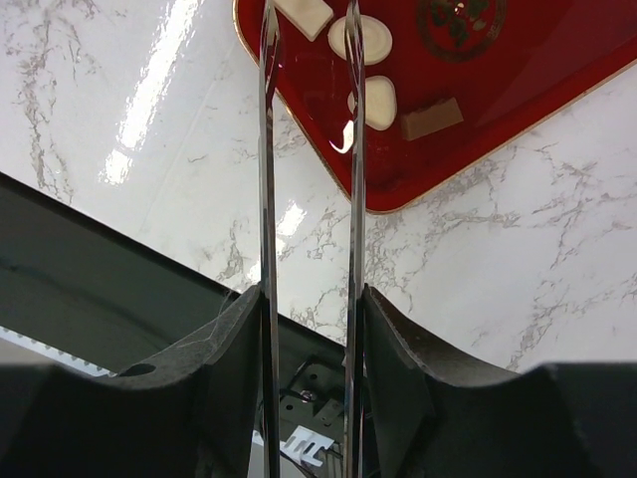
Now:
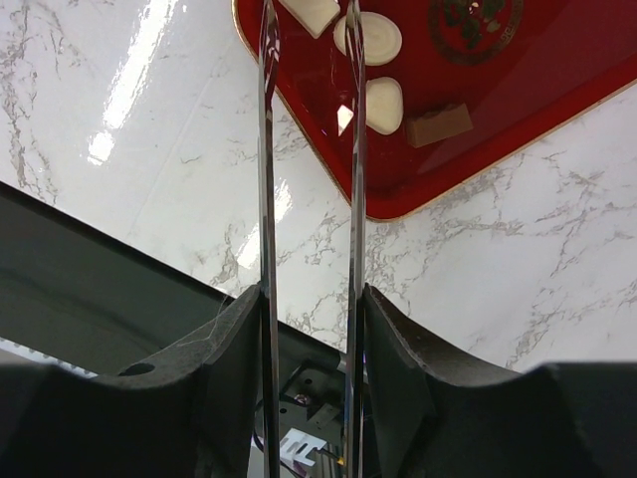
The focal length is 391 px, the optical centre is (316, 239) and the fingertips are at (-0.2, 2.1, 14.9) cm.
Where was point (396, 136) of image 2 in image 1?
[391, 131]
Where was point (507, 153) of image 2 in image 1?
[498, 144]
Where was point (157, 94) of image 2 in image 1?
[165, 97]
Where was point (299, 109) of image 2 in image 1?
[297, 108]
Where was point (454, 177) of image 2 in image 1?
[448, 169]
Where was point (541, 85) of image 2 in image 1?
[529, 78]
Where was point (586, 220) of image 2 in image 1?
[583, 211]
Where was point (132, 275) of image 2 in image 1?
[143, 271]
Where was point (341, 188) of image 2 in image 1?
[341, 184]
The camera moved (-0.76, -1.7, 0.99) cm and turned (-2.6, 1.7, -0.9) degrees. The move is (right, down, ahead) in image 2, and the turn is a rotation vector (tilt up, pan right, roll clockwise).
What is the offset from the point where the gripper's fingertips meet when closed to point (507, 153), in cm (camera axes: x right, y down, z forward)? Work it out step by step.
In image 1: (498, 144)
Lens distortion: small
With the camera's turn undone = (498, 144) rotated by (2.6, -1.7, 0.9) degrees = (488, 129)
Shift in y = 129 − 153 = -24 px
Pixels from centre = 129 − 239 = -110 px
Depth = (focal length × move down − pixels from centre × move ahead) ÷ shift = (391 × (-1.7) − (-110) × 0.99) ÷ (-24) = (-664.7 − (-108.9)) ÷ (-24) = -555.8 ÷ (-24) = 23.2 cm
Right of the camera = (x − centre x) × depth ÷ focal length = (507 − 316) × 23.2 ÷ 391 = 11.3 cm
Down from the camera = (y − centre y) × depth ÷ focal length = (153 − 239) × 23.2 ÷ 391 = -5.1 cm
From the fingertips = (right, down, depth) − fingertips = (11.3, -5.1, 23.2) − (-0.2, 2.1, 14.9) = (11.5, -7.2, 8.3) cm
Between the fingers? no
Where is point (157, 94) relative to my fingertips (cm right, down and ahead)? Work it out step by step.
In image 1: (165, 97)
Lens distortion: small
With the camera's turn undone = (165, 97) rotated by (2.6, -1.7, 0.9) degrees = (151, 72)
Shift in y = 72 − 94 = -22 px
Pixels from centre = 72 − 239 = -167 px
Depth = (focal length × move down − pixels from centre × move ahead) ÷ shift = (391 × (-1.7) − (-167) × 0.99) ÷ (-22) = (-664.7 − (-165.33)) ÷ (-22) = -499.37 ÷ (-22) = 22.7 cm
Right of the camera = (x − centre x) × depth ÷ focal length = (157 − 316) × 22.7 ÷ 391 = -9.2 cm
Down from the camera = (y − centre y) × depth ÷ focal length = (94 − 239) × 22.7 ÷ 391 = -8.4 cm
From the fingertips = (right, down, depth) − fingertips = (-9.2, -8.4, 22.7) − (-0.2, 2.1, 14.9) = (-9.0, -10.5, 7.8) cm
Between the fingers? no
